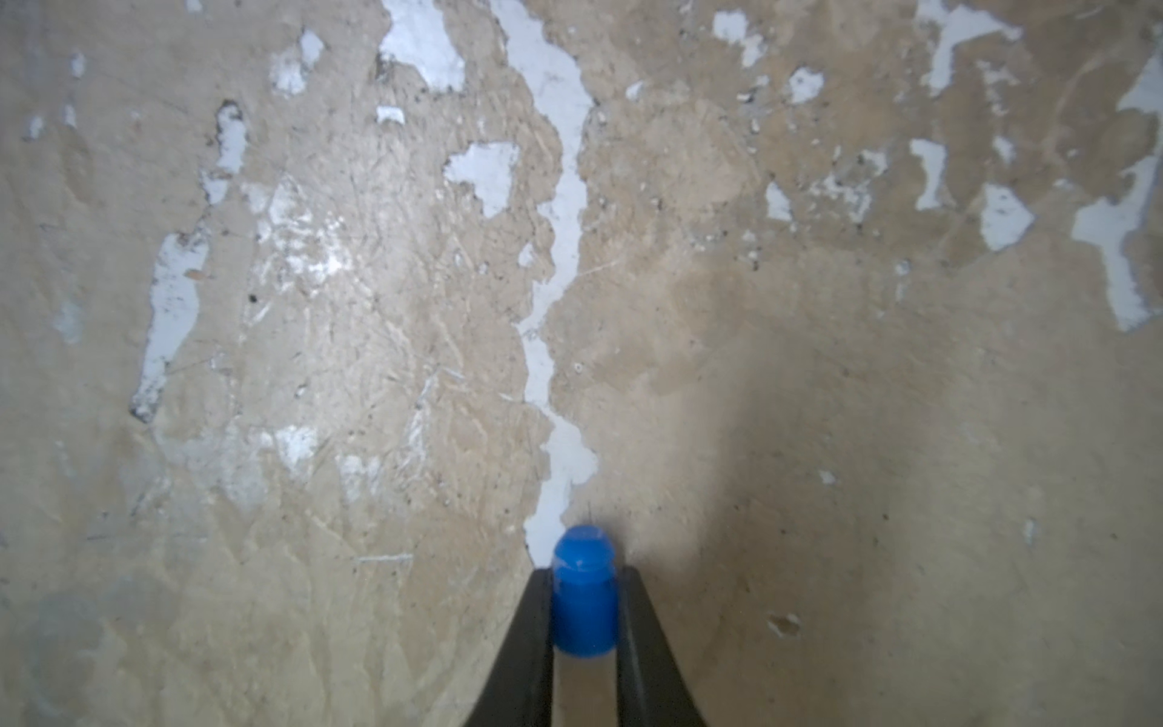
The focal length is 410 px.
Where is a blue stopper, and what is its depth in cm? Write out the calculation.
Position in the image: (583, 554)
Endpoints: (553, 591), (616, 591)
Span in the image = 616 - 553 = 63 px
Real span ≈ 1.3 cm
Depth = focal length × real span / span in the image = 410 × 1.3 / 63 = 8.5 cm
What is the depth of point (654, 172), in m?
0.096
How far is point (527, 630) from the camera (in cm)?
7.4
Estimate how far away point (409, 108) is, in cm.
9.1
